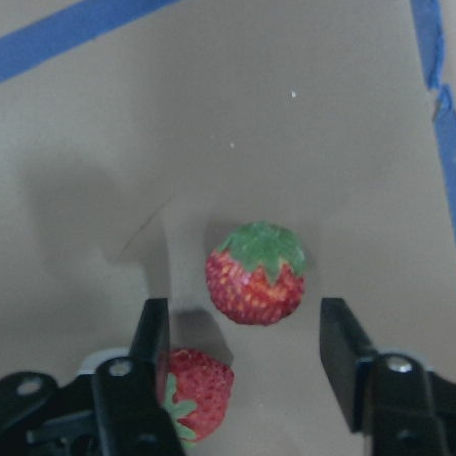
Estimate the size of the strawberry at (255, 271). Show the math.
Real span ≈ 3.1 cm
Edge pixels: (253, 323), (257, 222)
Apparent span = √((257 − 253)² + (323 − 222)²) = 101 px
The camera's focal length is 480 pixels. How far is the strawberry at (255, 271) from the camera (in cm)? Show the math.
Depth = focal length × real span ÷ apparent span = 480 × 3.1 ÷ 101 = 14.7 cm
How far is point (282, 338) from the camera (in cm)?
18.5
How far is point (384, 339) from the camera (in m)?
0.198
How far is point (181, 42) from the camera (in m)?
0.140
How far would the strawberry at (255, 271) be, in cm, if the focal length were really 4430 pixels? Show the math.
Depth = focal length × real span ÷ apparent span = 4430 × 3.1 ÷ 101 = 136.0 cm
